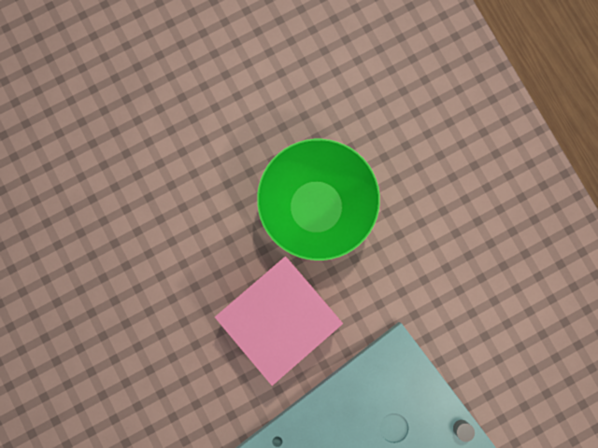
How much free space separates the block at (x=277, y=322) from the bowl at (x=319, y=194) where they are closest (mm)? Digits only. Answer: 4
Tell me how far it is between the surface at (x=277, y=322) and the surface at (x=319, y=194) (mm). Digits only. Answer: 129
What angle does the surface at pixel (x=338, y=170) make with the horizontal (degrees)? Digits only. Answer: 60
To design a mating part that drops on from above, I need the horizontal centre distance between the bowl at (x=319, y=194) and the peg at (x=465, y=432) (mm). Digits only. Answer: 232
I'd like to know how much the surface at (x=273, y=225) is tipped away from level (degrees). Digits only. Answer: 67
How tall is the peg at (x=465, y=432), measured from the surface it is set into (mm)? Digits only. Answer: 11
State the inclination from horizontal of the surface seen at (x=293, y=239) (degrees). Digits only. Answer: 61
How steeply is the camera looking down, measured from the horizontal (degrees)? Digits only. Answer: 85
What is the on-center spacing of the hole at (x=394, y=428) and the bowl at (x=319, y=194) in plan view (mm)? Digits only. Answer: 206
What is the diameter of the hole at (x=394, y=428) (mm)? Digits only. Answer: 25
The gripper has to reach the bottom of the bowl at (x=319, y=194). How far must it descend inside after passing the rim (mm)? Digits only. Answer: 53
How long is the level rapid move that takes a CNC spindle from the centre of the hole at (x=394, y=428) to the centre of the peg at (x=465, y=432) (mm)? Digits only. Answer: 59
